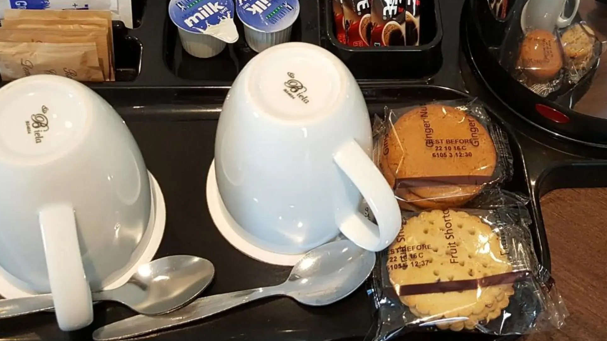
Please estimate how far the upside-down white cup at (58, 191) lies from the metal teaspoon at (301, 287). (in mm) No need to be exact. 124
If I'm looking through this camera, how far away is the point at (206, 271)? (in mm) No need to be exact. 551
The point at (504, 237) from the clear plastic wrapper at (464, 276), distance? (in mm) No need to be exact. 31
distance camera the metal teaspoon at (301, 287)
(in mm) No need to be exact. 549
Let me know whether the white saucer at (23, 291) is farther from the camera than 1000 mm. No.
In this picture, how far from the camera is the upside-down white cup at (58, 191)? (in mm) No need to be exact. 490
